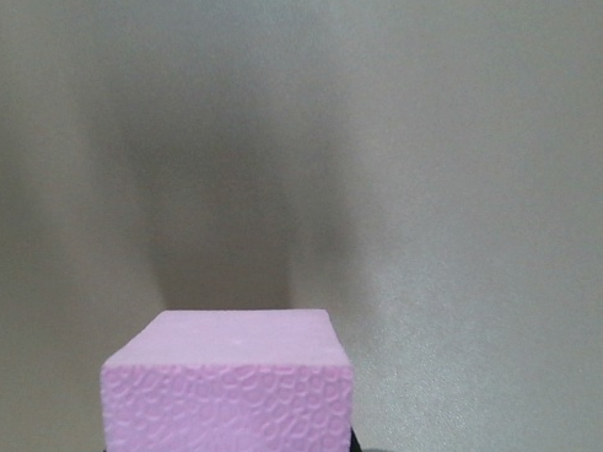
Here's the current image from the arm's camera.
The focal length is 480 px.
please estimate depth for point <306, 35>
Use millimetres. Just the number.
240
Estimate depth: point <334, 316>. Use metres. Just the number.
0.239
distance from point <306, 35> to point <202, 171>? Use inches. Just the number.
3.4
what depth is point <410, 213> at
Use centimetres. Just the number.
23.7
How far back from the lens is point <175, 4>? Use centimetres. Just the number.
24.3
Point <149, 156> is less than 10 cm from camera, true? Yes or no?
no
